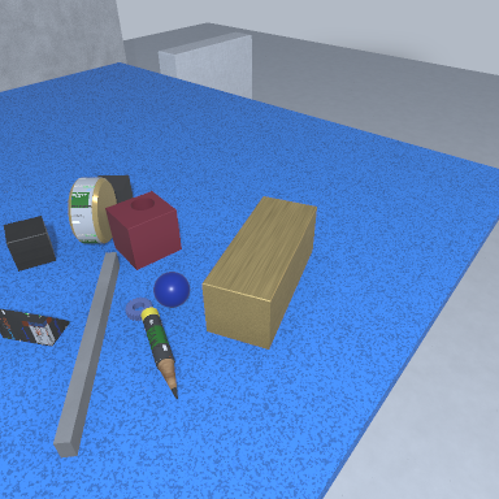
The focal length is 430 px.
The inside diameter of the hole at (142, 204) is 0.03 meters.
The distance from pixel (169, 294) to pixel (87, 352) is 0.10 meters.
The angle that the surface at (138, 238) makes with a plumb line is 0°.
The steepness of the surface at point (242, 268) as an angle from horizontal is 0°.
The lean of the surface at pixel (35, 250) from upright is 0°.
